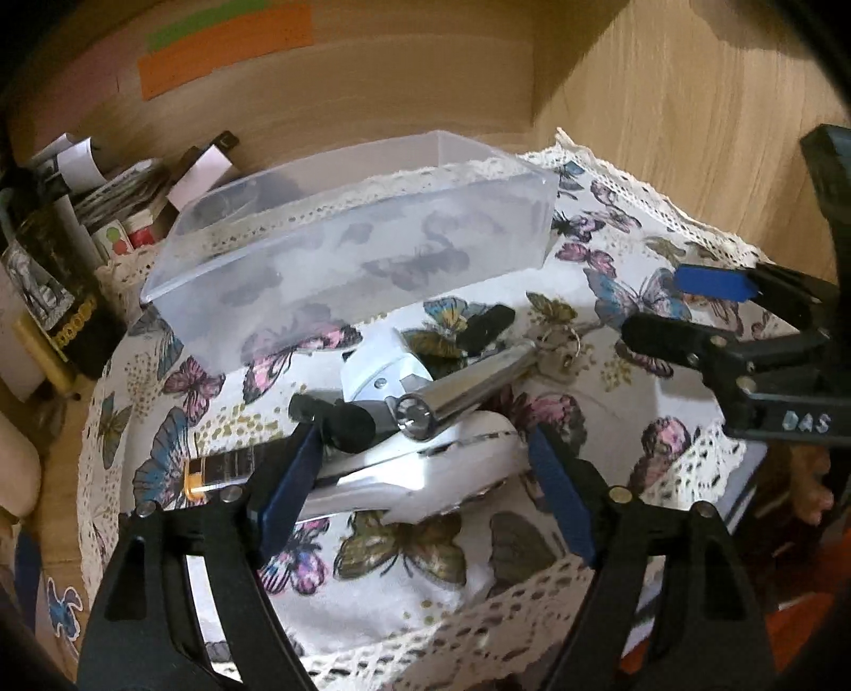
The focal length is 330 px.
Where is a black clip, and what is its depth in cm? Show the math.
Location: (487, 325)
Edge pixels: (473, 315), (496, 339)
Size in pixels = √((496 − 473)² + (339 − 315)²) = 33 px
True size ≈ 2.1 cm
Distance from the camera = focal length × true size ÷ size in pixels = 330 × 2.1 ÷ 33 = 21.0 cm
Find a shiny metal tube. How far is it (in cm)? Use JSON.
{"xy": [468, 386], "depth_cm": 11.5}
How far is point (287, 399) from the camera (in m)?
0.164
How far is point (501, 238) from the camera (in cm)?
20.3
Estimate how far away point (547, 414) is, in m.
0.154
